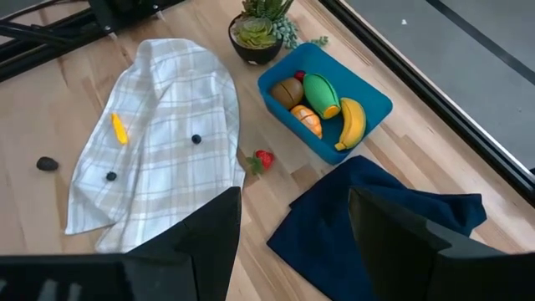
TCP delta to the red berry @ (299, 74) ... right 3.6 centimeters, then up 1.2 centimeters, then forward 41.0 centimeters
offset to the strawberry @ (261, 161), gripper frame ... left 2.9 centimeters, then down 10.7 centimeters, then forward 29.0 centimeters
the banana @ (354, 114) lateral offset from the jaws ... right 12.0 centimeters
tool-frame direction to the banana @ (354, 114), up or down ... down
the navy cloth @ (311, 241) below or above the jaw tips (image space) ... below
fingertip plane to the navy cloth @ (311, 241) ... 22.5 centimeters
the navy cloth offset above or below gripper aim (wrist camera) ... down 20.3 centimeters
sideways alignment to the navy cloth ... right 4.4 centimeters
